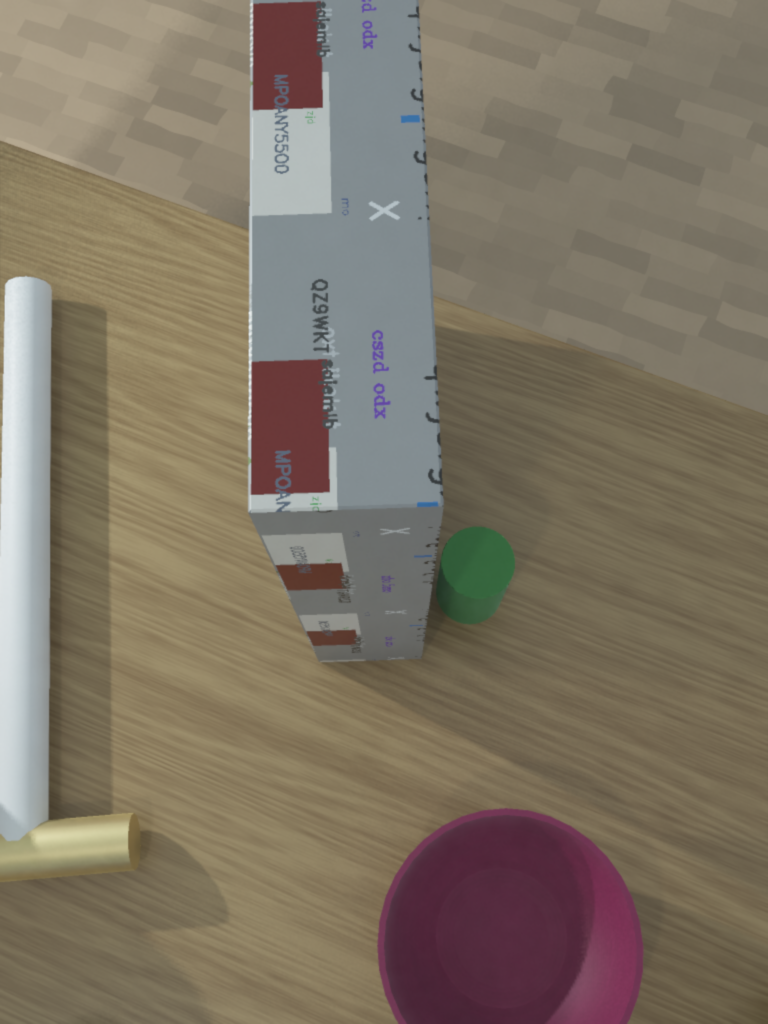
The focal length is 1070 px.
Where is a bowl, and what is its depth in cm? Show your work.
Location: (509, 927)
Opposite edges: (380, 916), (637, 916)
Size in the image = 637 − 380 = 257 px
Physical size ≈ 11.5 cm
Distance = focal length × physical size ÷ size in the image = 1070 × 11.5 ÷ 257 = 47.9 cm
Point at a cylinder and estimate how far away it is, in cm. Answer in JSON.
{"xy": [474, 574], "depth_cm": 50.1}
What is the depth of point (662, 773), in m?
0.540
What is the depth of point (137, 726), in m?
0.550
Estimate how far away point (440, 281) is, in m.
1.350
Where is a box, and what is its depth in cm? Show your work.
Location: (343, 323)
Opposite edges: (249, 331), (434, 331)
Size in the image = 434 − 249 = 185 px
Physical size ≈ 5.3 cm
Distance = focal length × physical size ÷ size in the image = 1070 × 5.3 ÷ 185 = 30.7 cm
